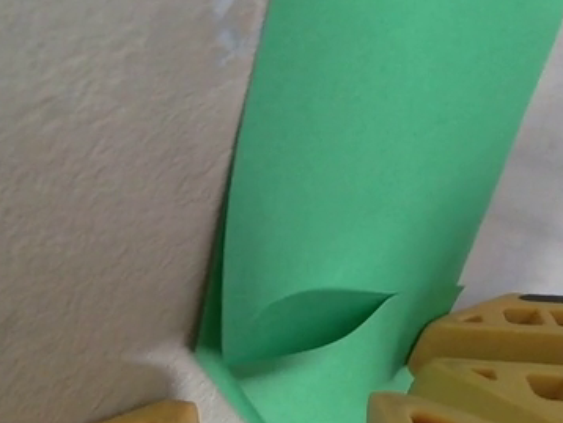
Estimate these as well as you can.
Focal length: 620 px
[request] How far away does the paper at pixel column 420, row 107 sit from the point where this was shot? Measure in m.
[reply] 0.118 m
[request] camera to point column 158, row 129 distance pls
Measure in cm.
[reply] 7.2 cm
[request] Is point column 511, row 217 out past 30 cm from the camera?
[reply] no
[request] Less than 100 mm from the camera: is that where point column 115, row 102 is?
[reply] yes
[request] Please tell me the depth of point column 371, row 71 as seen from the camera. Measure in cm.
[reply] 10.1 cm
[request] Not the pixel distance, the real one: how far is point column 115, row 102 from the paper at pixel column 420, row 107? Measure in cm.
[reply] 6.9 cm
